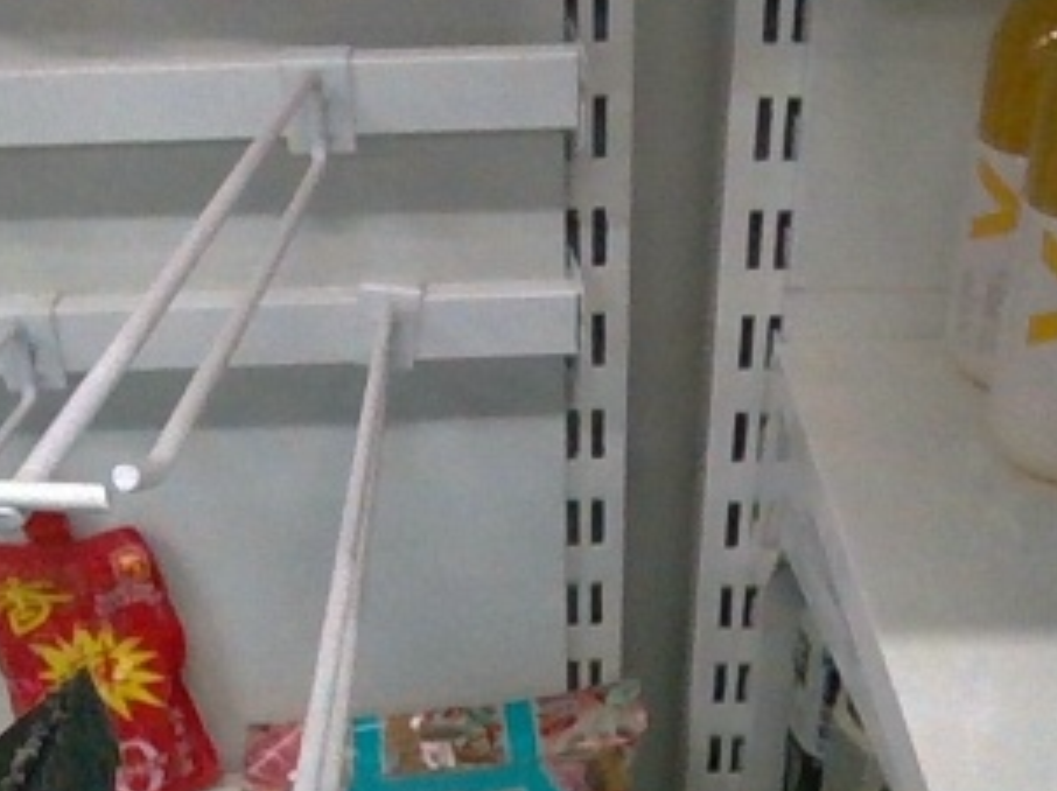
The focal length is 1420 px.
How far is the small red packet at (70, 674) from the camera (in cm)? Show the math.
Physical size ~ 8.7 cm
Endpoints: (10, 700), (182, 629)
Size in pixels = sqrt((182 - 10)**2 + (700 - 629)**2) = 186 px
Distance from the camera = focal length * physical size / size in pixels = 1420 * 8.7 / 186 = 66.4 cm
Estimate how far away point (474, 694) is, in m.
0.701
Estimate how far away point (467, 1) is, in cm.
53.0
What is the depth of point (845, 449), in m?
0.532
